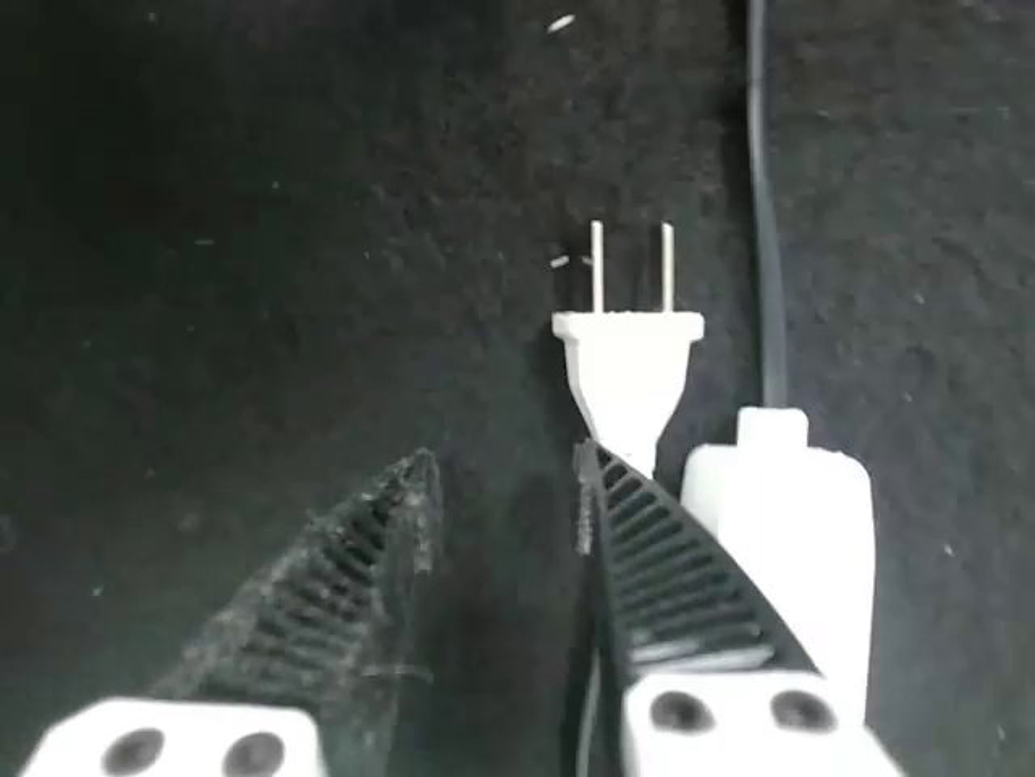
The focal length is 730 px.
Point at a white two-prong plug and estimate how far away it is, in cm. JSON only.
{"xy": [626, 356], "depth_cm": 12.3}
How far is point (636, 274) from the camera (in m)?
0.130
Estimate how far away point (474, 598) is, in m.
0.132
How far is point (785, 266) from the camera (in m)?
0.135
